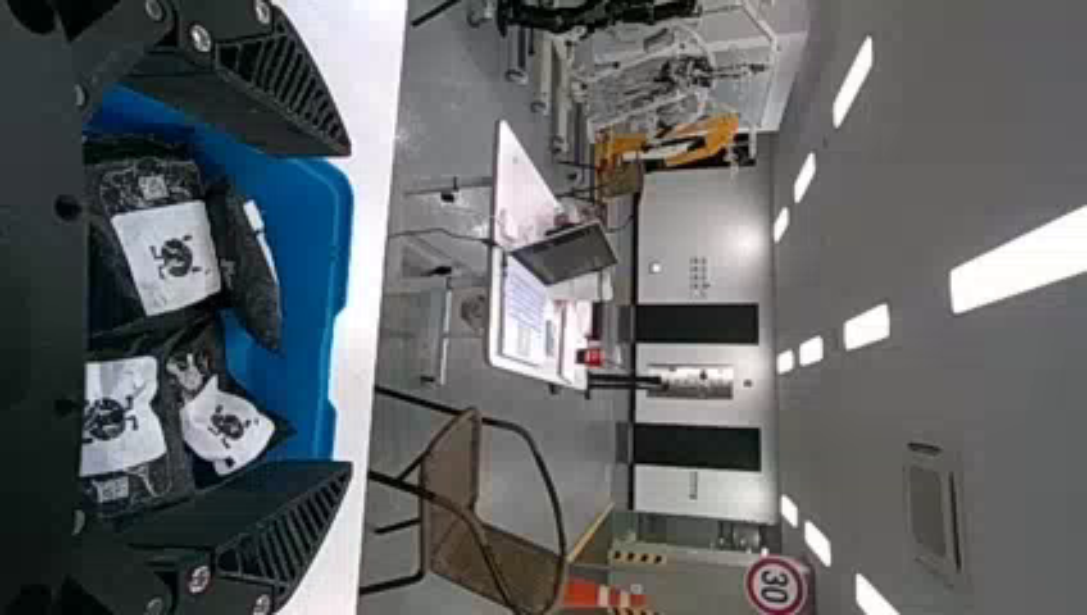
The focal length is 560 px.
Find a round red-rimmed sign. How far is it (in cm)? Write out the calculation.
Location: (775, 582)
Endpoints: (747, 585), (806, 585)
Apparent size = 806 - 747 = 59 px
Actual size ≈ 44.2 cm
Distance = focal length * actual size / apparent size = 560 * 44.2 / 59 = 419.5 cm
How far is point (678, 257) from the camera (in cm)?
884.6
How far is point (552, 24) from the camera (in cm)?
327.5
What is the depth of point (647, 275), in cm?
897.3
